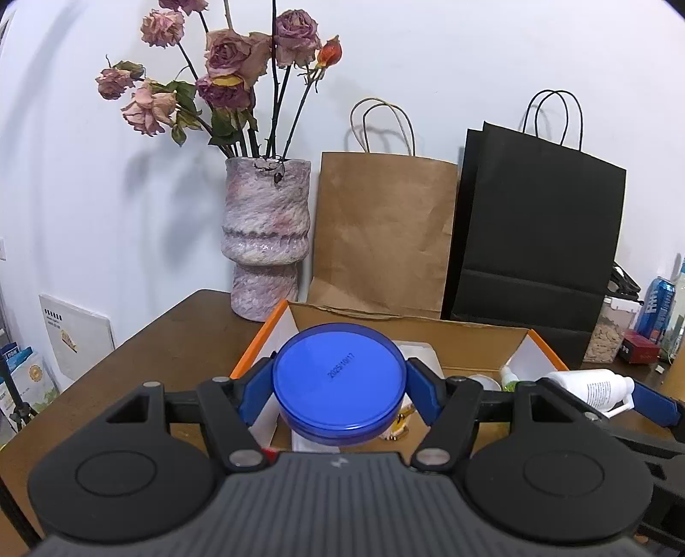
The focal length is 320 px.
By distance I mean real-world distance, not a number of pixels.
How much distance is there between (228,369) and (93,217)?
0.610 meters

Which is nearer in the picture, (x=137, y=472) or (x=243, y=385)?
(x=137, y=472)

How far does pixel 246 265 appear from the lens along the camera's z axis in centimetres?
45.7

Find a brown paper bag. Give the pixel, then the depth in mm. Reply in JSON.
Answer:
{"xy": [385, 231], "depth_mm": 455}

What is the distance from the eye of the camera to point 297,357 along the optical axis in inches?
5.85

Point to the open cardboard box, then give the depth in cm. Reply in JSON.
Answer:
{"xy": [411, 330], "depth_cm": 39.5}

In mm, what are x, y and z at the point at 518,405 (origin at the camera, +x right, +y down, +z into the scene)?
(53, 36, 80)

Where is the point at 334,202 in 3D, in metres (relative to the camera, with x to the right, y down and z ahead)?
(-0.010, -0.127, 0.478)

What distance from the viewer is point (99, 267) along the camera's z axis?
65.5 cm

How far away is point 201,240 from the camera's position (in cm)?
58.3

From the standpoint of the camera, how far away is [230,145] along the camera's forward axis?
0.414m

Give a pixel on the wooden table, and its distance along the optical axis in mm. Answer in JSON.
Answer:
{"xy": [171, 347], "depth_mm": 382}

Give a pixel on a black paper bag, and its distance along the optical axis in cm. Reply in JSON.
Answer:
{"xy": [540, 240], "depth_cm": 37.8}

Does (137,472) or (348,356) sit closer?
(137,472)

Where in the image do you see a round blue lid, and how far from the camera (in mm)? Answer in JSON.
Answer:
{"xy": [338, 377], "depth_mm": 140}

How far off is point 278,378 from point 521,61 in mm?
600

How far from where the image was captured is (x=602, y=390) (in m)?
0.125

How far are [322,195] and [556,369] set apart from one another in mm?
411

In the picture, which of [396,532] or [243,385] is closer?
[396,532]

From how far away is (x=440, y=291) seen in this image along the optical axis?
0.455 metres

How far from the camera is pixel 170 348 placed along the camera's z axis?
38.1 centimetres

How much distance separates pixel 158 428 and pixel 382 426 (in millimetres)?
89
